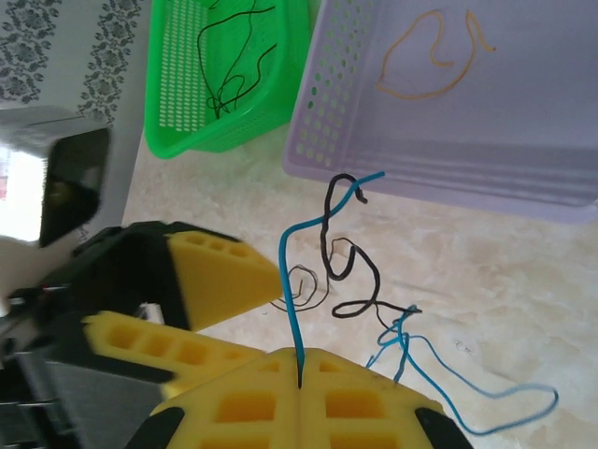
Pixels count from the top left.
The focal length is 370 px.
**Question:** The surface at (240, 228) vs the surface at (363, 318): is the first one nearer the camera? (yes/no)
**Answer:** No

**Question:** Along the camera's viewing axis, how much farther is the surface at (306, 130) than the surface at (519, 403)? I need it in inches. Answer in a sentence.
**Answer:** The depth of the surface at (306, 130) exceeds that of the surface at (519, 403) by 3.6 in.

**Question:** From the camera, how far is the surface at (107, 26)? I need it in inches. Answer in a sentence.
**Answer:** Measured from the camera, the surface at (107, 26) is 28.3 in away.

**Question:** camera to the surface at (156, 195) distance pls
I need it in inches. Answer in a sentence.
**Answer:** The camera sees the surface at (156, 195) at a depth of 26.0 in.

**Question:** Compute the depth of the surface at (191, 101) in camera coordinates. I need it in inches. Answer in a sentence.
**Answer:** The camera depth at the surface at (191, 101) is 22.1 in.

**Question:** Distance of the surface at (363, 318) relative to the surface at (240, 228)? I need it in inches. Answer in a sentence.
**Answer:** The vector from the surface at (240, 228) to the surface at (363, 318) has a length of 8.6 in.

